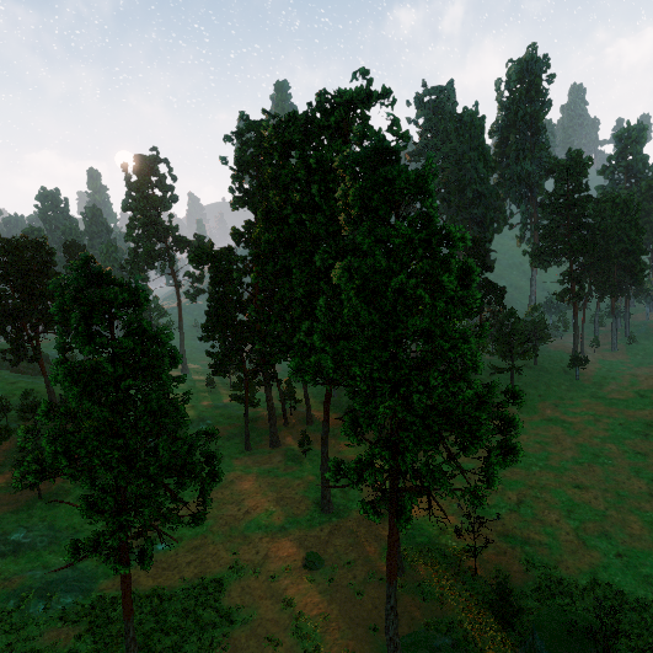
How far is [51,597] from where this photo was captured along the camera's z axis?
28.9m

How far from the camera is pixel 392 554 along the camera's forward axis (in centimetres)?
2159

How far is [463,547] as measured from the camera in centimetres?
3345

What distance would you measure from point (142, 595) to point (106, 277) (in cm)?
2530

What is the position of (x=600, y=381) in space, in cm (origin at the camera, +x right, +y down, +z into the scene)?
(4686, 926, 6516)

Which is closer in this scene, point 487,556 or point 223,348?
point 487,556

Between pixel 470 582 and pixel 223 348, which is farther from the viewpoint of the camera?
pixel 223 348

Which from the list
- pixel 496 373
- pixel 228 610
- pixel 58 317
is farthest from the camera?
pixel 496 373

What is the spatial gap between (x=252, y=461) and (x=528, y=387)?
1807 inches

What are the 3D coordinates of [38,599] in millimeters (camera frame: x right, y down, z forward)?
(-19717, 18707, 28590)

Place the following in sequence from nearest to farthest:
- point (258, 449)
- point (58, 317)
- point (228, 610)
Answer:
1. point (58, 317)
2. point (228, 610)
3. point (258, 449)

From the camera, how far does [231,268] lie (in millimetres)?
47956

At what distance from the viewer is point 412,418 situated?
60.0ft

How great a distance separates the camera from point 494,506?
3829cm

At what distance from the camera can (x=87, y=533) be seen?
117 ft

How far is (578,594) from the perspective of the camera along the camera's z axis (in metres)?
28.0

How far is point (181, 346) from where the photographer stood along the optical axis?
265 feet

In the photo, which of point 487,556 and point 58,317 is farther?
point 487,556

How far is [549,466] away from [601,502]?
695cm

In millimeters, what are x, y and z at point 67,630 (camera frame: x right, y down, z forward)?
(-16705, 19578, 26841)

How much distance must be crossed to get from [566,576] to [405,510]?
22.7 metres

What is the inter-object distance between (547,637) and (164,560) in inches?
1119

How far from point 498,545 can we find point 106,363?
33614mm
